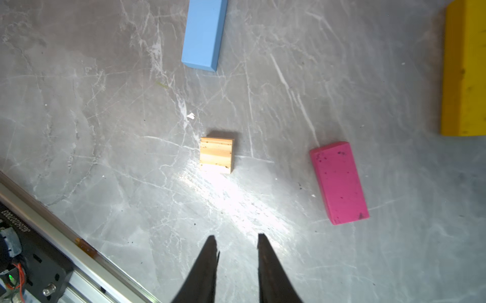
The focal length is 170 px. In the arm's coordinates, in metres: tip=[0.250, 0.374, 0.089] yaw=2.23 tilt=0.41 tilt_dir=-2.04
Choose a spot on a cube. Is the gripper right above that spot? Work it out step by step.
Cube: pixel (217, 154)
Where the gripper would land: (252, 196)
Offset right in the image ≈ -0.031 m
Offset up in the image ≈ 0.040 m
Image right, in the arm's axes = (cos(yaw), sin(yaw)) = (cos(2.23), sin(2.23)) = (-0.612, 0.790)
Image up, in the arm's axes = (-sin(yaw), cos(yaw)) = (-0.790, -0.612)
Move = offset right × image right + offset up × image up = -0.031 × (-0.612, 0.790) + 0.040 × (-0.790, -0.612) = (-0.013, -0.049) m
Goal = tip + move = (0.250, 0.374) + (-0.013, -0.049) = (0.237, 0.325) m
Length of the move = √((-0.013)² + (-0.049)²) = 0.051 m
Lined up (within 0.02 m)? 0.051 ≥ 0.02, so no
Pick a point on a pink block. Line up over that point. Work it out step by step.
Pink block: pixel (339, 182)
Where the gripper would land: (252, 196)
Offset right in the image ≈ 0.071 m
Offset up in the image ≈ 0.022 m
Image right, in the arm's axes = (cos(yaw), sin(yaw)) = (cos(2.23), sin(2.23)) = (-0.612, 0.790)
Image up, in the arm's axes = (-sin(yaw), cos(yaw)) = (-0.790, -0.612)
Move = offset right × image right + offset up × image up = 0.071 × (-0.612, 0.790) + 0.022 × (-0.790, -0.612) = (-0.061, 0.043) m
Goal = tip + move = (0.250, 0.374) + (-0.061, 0.043) = (0.189, 0.417) m
Length of the move = √((-0.061)² + 0.043²) = 0.075 m
Lined up before the move (within 0.02 m)? 0.075 ≥ 0.02, so no
